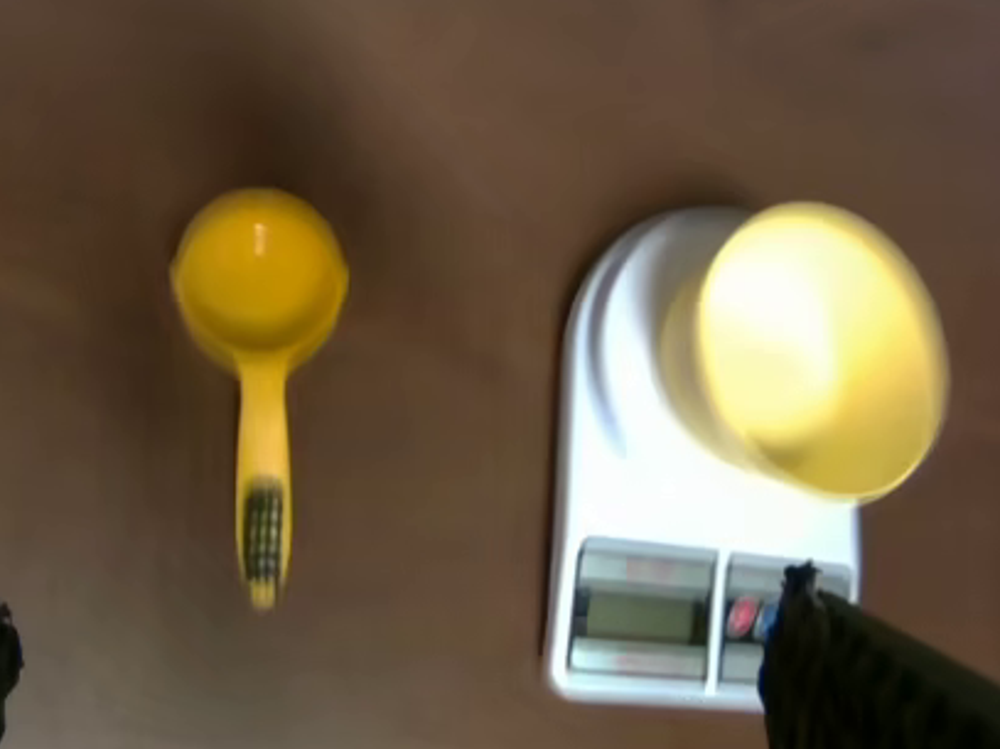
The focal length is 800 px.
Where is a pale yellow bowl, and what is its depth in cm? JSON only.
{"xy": [819, 352], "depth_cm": 36.4}
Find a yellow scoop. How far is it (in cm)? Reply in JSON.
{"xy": [256, 266], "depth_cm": 34.3}
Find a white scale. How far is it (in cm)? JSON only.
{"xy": [681, 531], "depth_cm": 35.4}
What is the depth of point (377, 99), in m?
0.387
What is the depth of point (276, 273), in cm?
34.6
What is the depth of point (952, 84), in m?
0.508
